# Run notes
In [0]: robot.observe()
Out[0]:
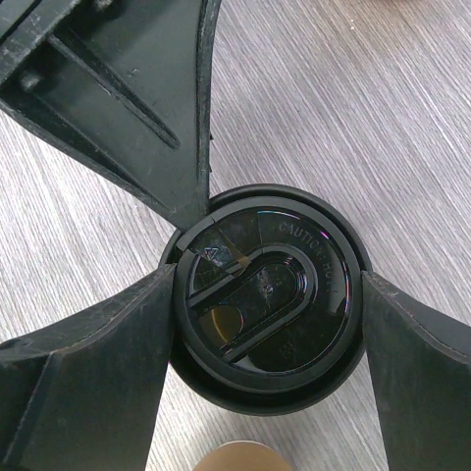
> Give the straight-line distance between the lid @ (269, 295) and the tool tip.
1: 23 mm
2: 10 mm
2
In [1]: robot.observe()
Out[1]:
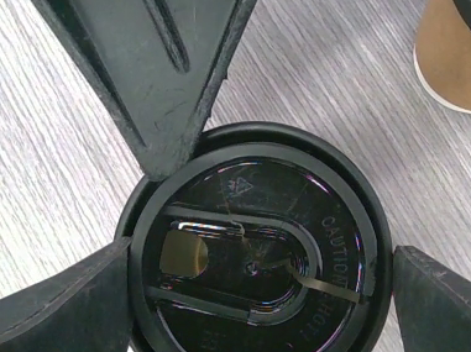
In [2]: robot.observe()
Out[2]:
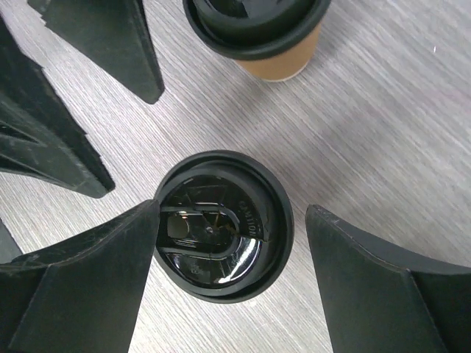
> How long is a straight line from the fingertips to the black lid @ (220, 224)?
11 mm.
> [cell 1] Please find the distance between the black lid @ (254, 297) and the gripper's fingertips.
12 mm.
